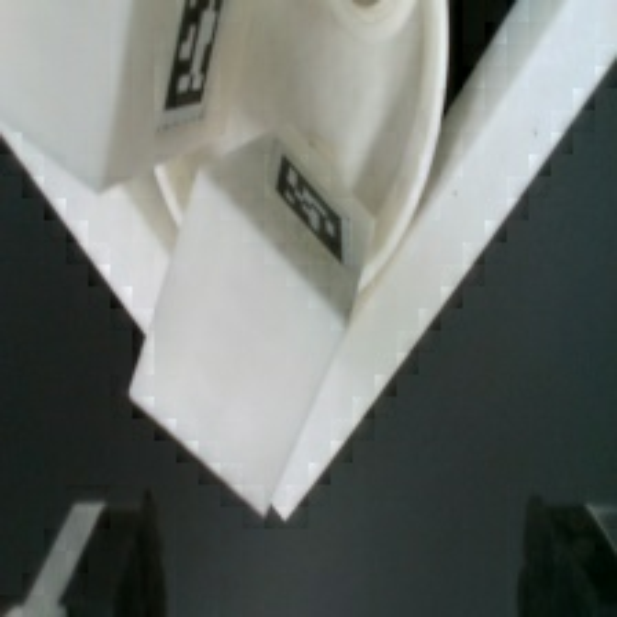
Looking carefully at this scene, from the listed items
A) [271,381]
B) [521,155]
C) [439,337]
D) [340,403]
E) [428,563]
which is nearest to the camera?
[271,381]

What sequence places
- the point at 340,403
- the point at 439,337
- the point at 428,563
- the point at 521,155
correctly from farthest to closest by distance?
the point at 428,563 → the point at 439,337 → the point at 340,403 → the point at 521,155

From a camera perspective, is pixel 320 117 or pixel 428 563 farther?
pixel 428 563

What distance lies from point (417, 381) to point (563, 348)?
67mm

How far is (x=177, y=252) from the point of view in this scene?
0.09m

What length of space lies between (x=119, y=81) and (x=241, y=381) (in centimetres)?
4.2

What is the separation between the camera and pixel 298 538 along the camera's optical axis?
223 mm

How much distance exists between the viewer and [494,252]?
7.45 inches

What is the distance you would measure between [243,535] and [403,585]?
86 mm

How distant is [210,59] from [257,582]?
0.16m

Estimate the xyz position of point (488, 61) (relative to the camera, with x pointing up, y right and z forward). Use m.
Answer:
(0.050, 0.065, 0.162)

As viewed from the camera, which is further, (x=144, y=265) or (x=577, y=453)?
(x=577, y=453)

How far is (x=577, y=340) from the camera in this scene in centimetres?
20.0

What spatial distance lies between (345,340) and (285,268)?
0.08m

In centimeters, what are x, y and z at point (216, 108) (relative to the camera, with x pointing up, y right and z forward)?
(3.4, -3.0, 13.6)

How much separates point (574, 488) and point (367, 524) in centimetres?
10.4

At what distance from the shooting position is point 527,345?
200mm

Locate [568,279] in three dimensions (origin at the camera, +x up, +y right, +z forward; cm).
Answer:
(0.6, 11.3, 19.3)

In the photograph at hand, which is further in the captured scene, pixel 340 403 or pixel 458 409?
pixel 458 409

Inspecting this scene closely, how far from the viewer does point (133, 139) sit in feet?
0.31

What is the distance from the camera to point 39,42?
0.08 metres

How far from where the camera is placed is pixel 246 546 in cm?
22.4

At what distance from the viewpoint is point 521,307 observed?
0.642ft
